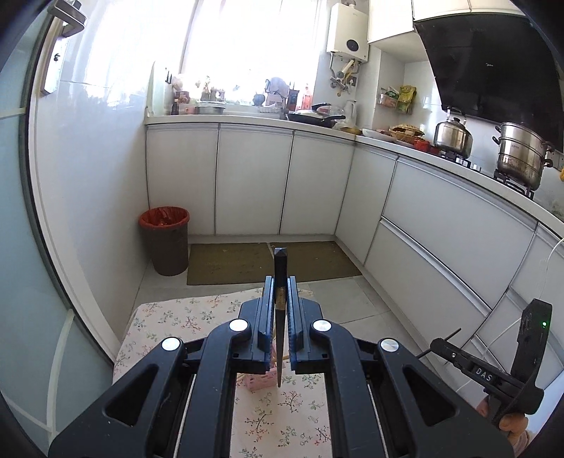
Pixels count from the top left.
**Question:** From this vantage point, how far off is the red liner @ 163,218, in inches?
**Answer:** Roughly 41.4 inches

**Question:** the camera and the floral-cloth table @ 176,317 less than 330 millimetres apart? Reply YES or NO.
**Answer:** NO

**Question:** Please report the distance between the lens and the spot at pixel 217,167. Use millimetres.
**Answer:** Roughly 1093 millimetres

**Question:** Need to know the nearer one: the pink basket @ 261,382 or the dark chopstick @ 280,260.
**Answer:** The dark chopstick

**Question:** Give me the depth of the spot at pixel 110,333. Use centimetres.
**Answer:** Roughly 38.0 centimetres

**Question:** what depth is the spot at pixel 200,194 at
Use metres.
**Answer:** Roughly 1.142 metres

